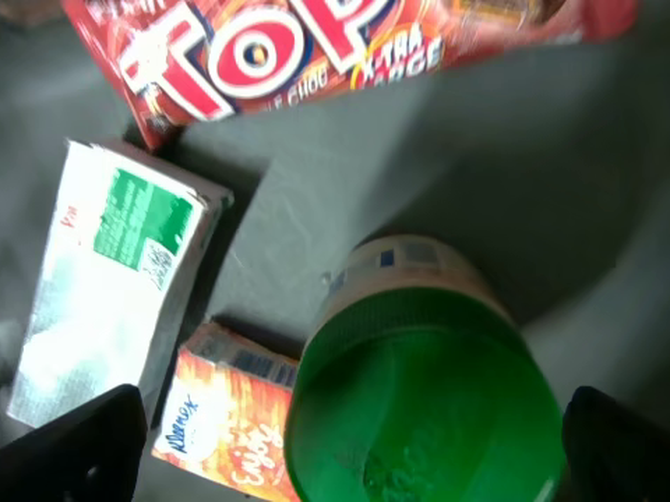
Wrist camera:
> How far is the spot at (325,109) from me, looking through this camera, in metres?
0.166 metres
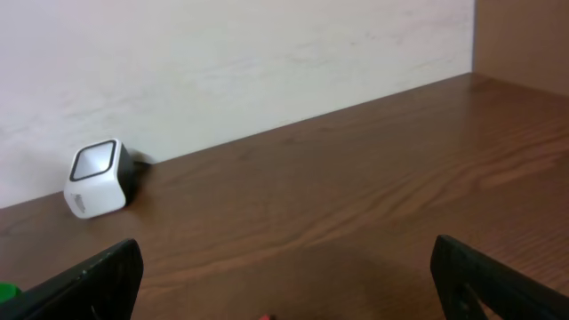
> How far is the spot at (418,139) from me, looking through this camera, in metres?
0.455 metres
